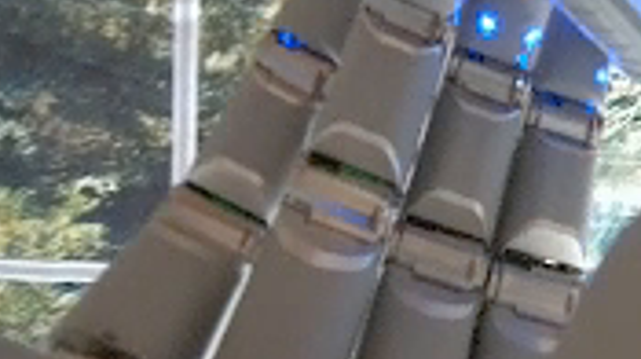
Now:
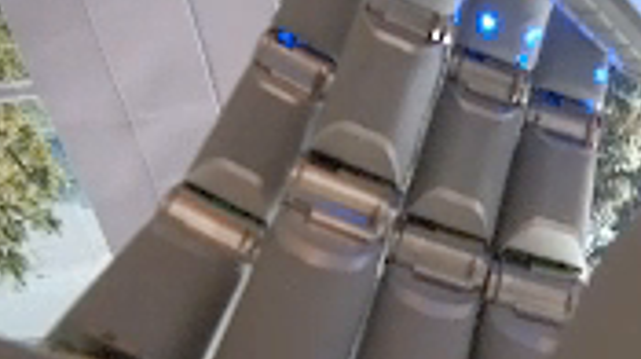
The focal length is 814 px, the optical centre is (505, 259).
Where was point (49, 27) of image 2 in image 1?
out of view
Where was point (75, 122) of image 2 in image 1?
out of view
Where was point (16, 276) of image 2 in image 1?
out of view
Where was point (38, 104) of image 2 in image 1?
out of view
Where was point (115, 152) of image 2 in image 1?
out of view
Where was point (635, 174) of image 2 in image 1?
out of view
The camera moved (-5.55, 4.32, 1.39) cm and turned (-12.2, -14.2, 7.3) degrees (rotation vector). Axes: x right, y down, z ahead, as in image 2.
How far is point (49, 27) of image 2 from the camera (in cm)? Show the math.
Same point in image 1: out of view, so can't triangulate
Depth ~ 47.5 cm
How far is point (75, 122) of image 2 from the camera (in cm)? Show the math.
Same point in image 1: out of view, so can't triangulate
Depth ~ 51.3 cm
